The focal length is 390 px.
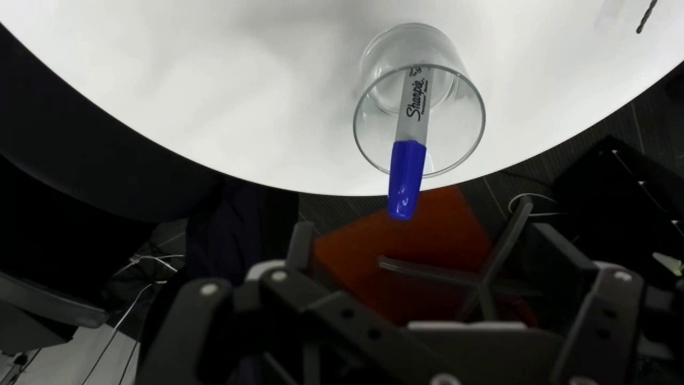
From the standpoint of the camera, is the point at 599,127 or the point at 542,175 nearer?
the point at 599,127

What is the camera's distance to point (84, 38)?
317 millimetres

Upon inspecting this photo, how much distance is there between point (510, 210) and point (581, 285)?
134.9 cm

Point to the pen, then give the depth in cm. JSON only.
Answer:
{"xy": [411, 140], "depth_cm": 26.1}

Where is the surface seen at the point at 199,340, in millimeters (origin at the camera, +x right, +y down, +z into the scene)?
(-33, 33, 88)

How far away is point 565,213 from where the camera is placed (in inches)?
50.92

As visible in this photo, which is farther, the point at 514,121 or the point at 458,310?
the point at 458,310

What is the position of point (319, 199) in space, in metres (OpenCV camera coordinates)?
(-0.093, 0.022, 1.411)

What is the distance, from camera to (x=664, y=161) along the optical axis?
1.213m

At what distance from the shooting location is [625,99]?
32.4cm

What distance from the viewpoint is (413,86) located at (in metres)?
0.275

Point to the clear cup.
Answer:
[464, 140]

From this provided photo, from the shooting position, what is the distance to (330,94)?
1.096 feet

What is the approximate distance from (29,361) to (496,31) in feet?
5.718

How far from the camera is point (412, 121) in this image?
26.6 centimetres

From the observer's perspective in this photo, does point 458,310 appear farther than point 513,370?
Yes

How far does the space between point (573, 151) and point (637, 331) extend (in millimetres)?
1309

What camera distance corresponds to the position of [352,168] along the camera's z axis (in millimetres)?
381

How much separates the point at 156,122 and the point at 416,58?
0.820 feet
